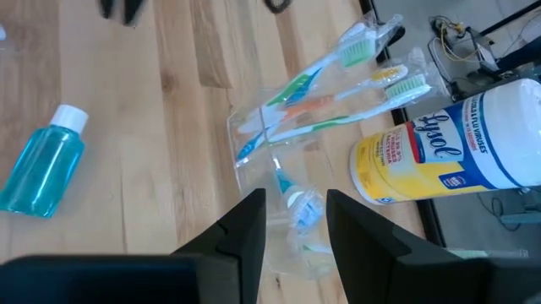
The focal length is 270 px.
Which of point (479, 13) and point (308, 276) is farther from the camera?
point (479, 13)

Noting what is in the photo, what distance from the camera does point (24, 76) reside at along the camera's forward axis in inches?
9.22

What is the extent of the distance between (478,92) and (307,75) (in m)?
3.524

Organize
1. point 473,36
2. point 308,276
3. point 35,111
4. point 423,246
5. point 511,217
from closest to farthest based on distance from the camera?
1. point 423,246
2. point 35,111
3. point 308,276
4. point 511,217
5. point 473,36

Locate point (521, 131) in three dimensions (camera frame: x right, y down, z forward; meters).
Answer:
(0.224, -0.019, 0.242)

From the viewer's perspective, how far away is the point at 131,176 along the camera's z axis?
0.844ft

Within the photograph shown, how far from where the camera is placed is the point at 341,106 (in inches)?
10.05

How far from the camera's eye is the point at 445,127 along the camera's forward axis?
29.5cm

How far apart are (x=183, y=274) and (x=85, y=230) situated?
245 millimetres

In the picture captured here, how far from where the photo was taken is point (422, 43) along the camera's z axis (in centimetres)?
268.7

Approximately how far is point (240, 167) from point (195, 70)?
126 mm

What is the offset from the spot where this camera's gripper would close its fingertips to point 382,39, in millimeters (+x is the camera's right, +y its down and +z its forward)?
(67, -97, 79)

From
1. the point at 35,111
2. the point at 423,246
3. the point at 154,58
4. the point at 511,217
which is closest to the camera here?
the point at 423,246

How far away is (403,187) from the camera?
346 millimetres

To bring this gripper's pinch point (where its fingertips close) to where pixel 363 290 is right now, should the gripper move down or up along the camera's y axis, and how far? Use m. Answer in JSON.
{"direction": "down", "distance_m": 0.018}

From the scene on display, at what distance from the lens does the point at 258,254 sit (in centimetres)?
8.3

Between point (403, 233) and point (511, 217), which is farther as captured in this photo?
point (511, 217)

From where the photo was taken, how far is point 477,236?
2.264m

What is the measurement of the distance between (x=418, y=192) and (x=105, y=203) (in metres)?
0.342

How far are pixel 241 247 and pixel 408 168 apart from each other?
31.8cm

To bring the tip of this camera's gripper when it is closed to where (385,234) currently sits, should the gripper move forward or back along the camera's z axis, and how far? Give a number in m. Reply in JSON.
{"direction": "back", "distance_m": 0.041}

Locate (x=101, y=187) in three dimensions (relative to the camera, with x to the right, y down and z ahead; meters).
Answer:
(-0.150, 0.030, 0.242)

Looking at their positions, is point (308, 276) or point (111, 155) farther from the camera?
point (308, 276)

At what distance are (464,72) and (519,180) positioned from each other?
3462mm

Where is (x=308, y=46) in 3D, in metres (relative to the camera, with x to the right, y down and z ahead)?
(0.060, -0.169, 0.436)

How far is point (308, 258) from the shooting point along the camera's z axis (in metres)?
0.331

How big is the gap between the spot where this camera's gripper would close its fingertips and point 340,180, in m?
0.301
